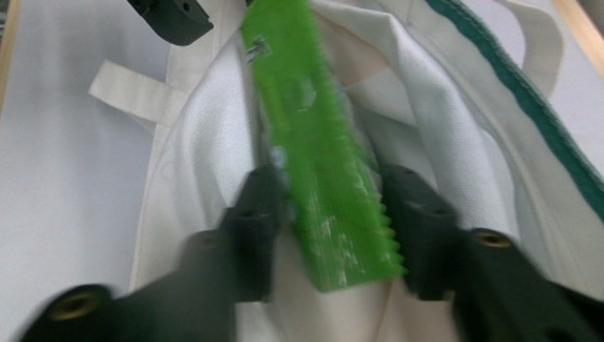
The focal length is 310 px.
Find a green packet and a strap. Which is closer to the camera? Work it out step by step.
Green packet: at (349, 245), depth ≈ 8.3 cm
Strap: at (128, 90), depth ≈ 17.9 cm
Comparison: 8.3 < 17.9
Closer to the camera: green packet
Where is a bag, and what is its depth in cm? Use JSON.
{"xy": [453, 117], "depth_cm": 12.1}
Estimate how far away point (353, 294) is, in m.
0.161
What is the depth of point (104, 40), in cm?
23.7
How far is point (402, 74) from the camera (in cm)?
14.1
